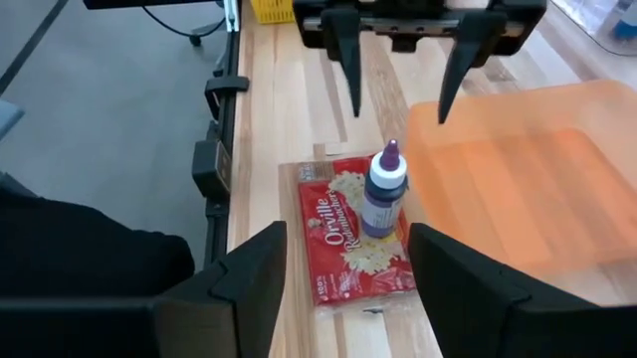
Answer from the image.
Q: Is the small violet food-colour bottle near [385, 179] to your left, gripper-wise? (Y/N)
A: N.
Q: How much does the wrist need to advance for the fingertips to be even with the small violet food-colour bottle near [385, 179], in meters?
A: Roughly 0.128 meters.
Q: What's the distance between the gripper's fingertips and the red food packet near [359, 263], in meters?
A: Around 0.200 meters to the red food packet near [359, 263].
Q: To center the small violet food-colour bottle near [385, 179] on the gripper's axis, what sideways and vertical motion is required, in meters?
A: In the end effector's frame, pointing the fingers straight at the small violet food-colour bottle near [385, 179] calls for a shift of 0.039 meters to the right and 0.027 meters down.
